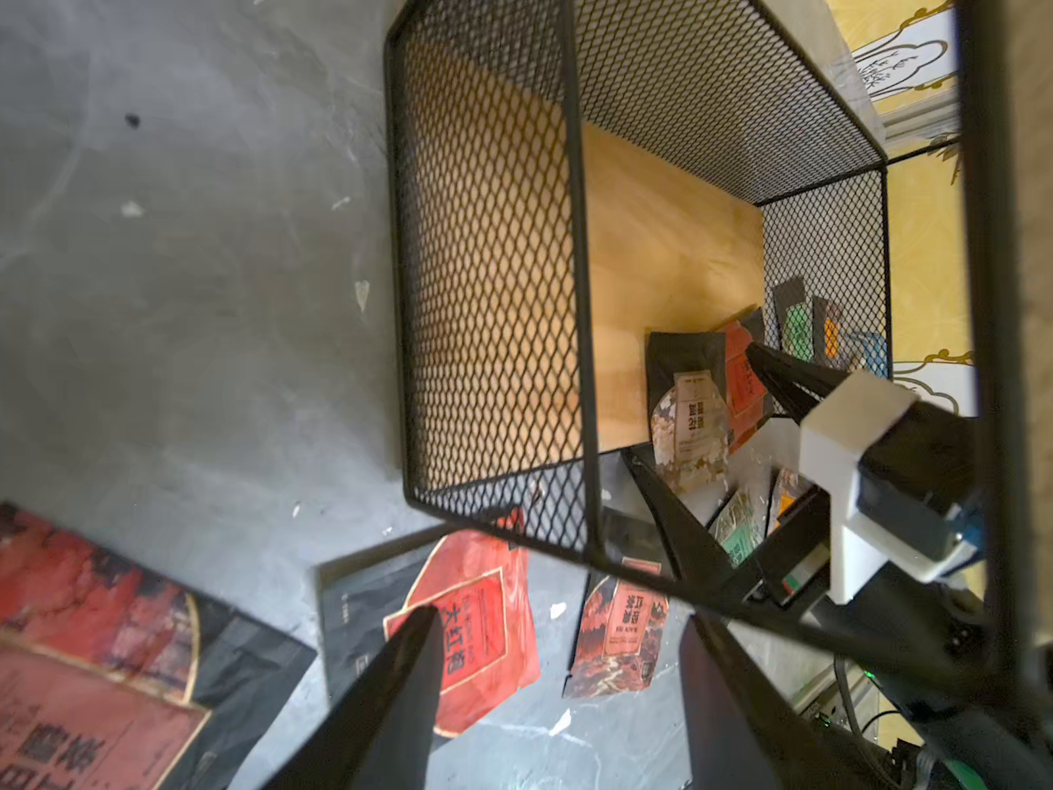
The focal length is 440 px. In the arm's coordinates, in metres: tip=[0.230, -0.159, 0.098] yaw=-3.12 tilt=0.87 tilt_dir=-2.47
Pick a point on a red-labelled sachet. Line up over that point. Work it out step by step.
Red-labelled sachet: at (482, 636)
Going straight down, the gripper lands at: (384, 533)
Gap right in the picture ≈ 0.040 m
Gap up in the picture ≈ -0.049 m
Picture right, in the arm's axes = (cos(yaw), sin(yaw)) = (cos(-3.12), sin(-3.12)) = (-1.000, -0.022)
Picture up, in the arm's axes = (-sin(yaw), cos(yaw)) = (0.022, -1.000)
Move = gap right * picture right + gap up * picture up = 0.040 * (-1.000, -0.022) + (-0.049) * (0.022, -1.000) = (-0.041, 0.048) m
New position = tip + move = (0.230, -0.159) + (-0.041, 0.048) = (0.189, -0.111) m
Length of the move = sqrt((-0.041)^2 + 0.048^2) = 0.063 m
Lined up before moving (within 0.02 m)? 0.063 >= 0.02, so no
